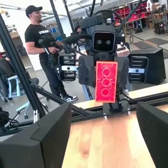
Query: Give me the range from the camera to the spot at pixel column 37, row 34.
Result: That's 196 centimeters.
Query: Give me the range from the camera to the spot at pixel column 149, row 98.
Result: That's 68 centimeters.
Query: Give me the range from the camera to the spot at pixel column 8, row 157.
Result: That's 4 centimeters.
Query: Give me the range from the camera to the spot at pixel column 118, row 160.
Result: That's 46 centimeters.
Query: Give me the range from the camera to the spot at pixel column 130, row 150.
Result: That's 47 centimeters.
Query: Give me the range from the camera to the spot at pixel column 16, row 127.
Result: That's 82 centimeters.
